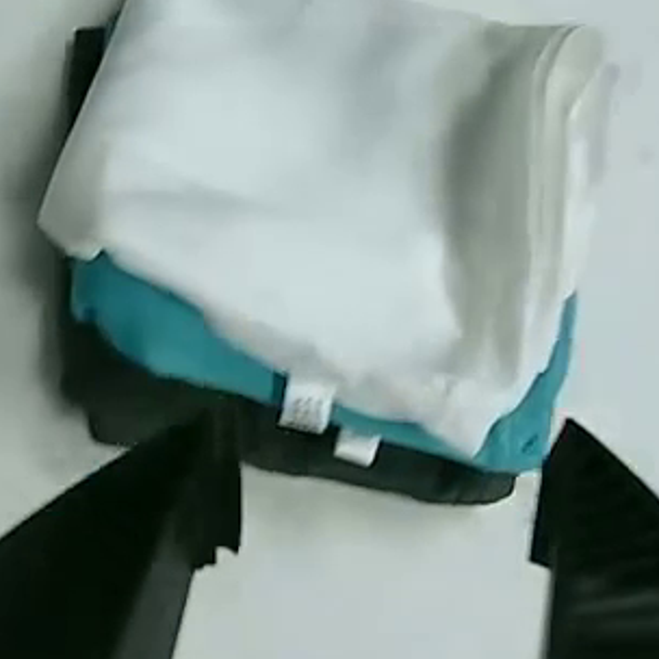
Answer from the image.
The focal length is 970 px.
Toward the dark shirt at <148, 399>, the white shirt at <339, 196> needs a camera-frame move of 5.9 cm left, 6.2 cm down and 0.4 cm forward.
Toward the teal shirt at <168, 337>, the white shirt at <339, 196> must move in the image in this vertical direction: down.
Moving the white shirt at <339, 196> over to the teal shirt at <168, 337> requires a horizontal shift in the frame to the left.
